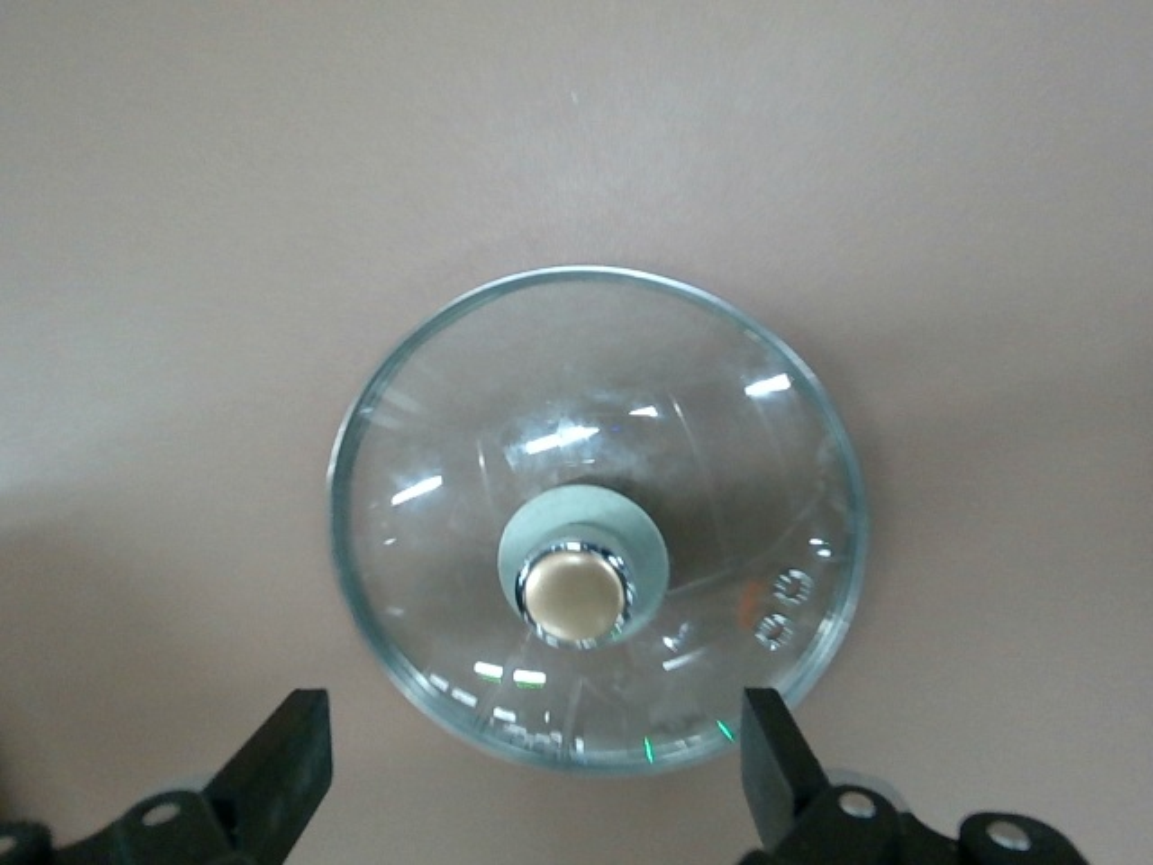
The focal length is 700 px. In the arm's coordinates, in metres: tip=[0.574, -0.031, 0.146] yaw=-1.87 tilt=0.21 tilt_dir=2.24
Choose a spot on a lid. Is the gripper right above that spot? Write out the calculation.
Lid: pixel (599, 505)
Spot straight below the gripper: (584, 543)
Offset right in the picture ≈ 0.003 m
Offset up in the picture ≈ 0.006 m
Picture right, in the arm's axes = (cos(yaw), sin(yaw)) = (cos(-1.87), sin(-1.87)) = (-0.295, -0.956)
Picture up, in the arm's axes = (-sin(yaw), cos(yaw)) = (0.956, -0.295)
Move = offset right × picture right + offset up × picture up = 0.003 × (-0.295, -0.956) + 0.006 × (0.956, -0.295) = (0.005, -0.005) m
Target = tip + move = (0.574, -0.031) + (0.005, -0.005) = (0.579, -0.036) m
Length of the move = √(0.005² + (-0.005)²) = 0.007 m
Lined up (within 0.02 m)? 0.007 < 0.02, so yes
